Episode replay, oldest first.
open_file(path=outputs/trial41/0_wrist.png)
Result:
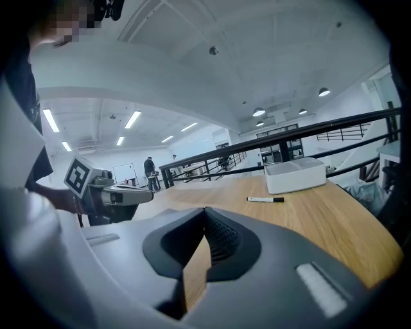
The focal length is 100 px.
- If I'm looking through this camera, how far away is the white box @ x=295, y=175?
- About 0.30 m.
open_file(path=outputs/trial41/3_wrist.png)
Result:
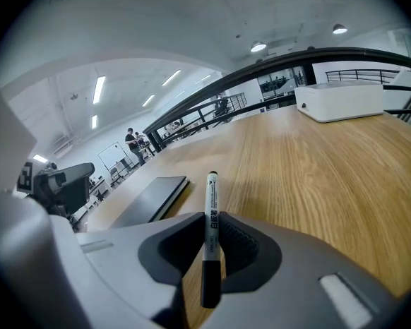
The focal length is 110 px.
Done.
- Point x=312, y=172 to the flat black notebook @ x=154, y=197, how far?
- About 0.28 m.
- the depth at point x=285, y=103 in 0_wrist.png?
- About 4.45 m.
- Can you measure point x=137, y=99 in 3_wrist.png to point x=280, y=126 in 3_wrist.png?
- About 6.71 m.
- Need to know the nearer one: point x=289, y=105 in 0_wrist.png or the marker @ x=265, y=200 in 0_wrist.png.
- The marker @ x=265, y=200 in 0_wrist.png.
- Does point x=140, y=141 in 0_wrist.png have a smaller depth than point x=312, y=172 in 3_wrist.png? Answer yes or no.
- No.
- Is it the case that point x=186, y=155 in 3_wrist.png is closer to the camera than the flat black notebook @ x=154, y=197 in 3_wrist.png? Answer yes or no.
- No.
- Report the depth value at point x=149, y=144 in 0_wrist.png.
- About 6.10 m.
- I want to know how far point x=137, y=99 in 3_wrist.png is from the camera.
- About 4.66 m.
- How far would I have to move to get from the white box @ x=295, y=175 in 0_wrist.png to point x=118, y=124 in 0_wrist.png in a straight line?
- About 5.90 m.
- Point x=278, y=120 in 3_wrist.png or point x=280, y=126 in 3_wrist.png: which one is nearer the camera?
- Point x=280, y=126 in 3_wrist.png.
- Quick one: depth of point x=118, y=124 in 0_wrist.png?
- About 3.59 m.
